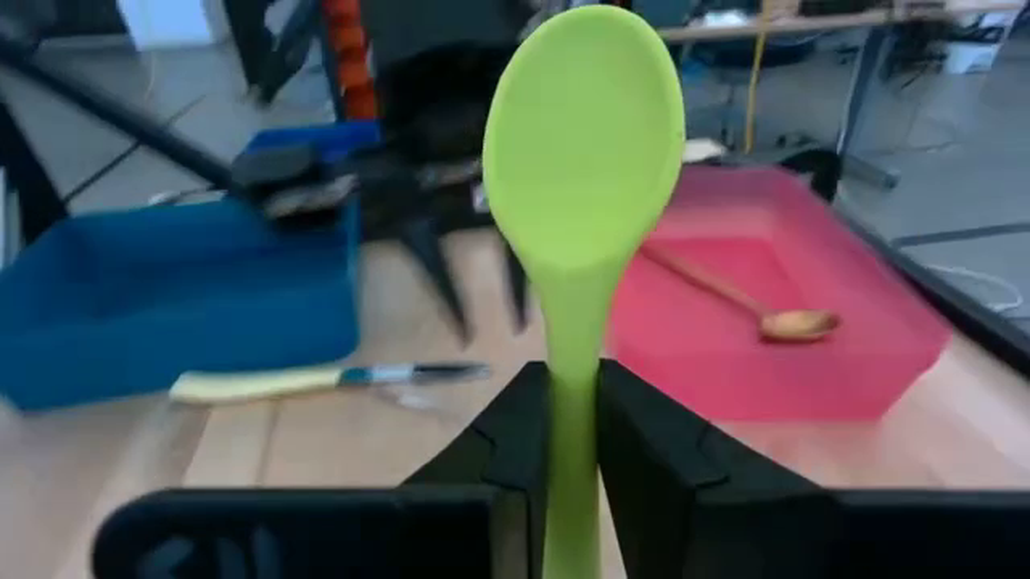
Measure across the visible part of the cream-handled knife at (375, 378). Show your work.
Actual size ≈ 21.6 cm
Endpoints: (169, 390), (489, 372)
Apparent size = √((489 − 169)² + (390 − 372)²) = 321 px
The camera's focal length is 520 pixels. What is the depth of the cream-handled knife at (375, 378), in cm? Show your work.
Distance = focal length × actual size ÷ apparent size = 520 × 21.6 ÷ 321 = 35.0 cm
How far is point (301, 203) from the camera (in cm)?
23.5
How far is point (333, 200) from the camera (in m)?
0.238
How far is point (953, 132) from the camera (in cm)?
302.7
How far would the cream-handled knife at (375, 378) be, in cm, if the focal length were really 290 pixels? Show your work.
Distance = focal length × actual size ÷ apparent size = 290 × 21.6 ÷ 321 = 19.5 cm
